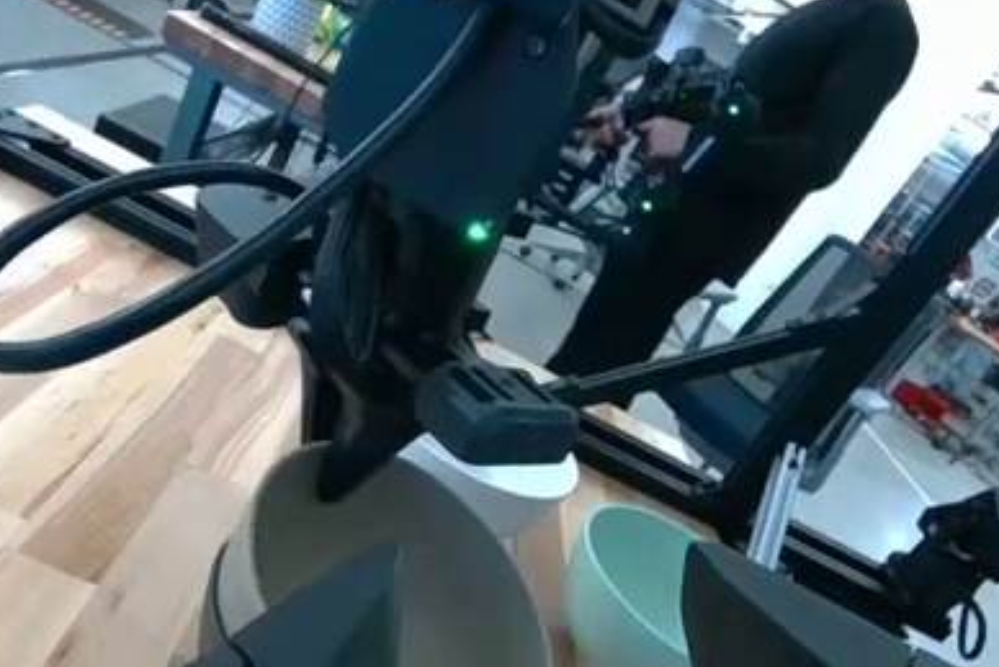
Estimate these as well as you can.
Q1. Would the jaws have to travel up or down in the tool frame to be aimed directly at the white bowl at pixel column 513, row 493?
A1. down

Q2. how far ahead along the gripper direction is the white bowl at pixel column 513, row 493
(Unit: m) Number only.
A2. 0.359

